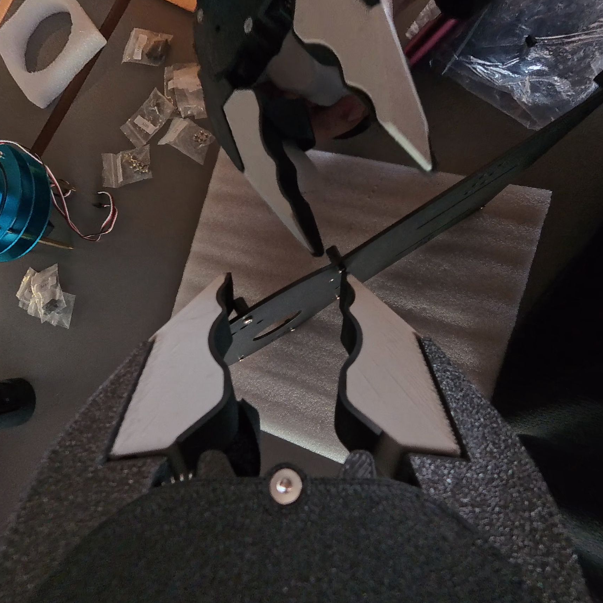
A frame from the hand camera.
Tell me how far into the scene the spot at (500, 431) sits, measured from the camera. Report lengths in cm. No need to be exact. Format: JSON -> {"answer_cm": 7}
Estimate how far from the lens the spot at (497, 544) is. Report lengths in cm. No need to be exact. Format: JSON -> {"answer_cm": 5}
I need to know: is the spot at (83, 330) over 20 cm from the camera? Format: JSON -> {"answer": true}
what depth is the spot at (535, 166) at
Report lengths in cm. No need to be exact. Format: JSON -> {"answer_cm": 26}
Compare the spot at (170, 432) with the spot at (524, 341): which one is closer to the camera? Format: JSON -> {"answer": "spot at (170, 432)"}
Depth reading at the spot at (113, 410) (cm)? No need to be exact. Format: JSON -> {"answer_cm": 7}
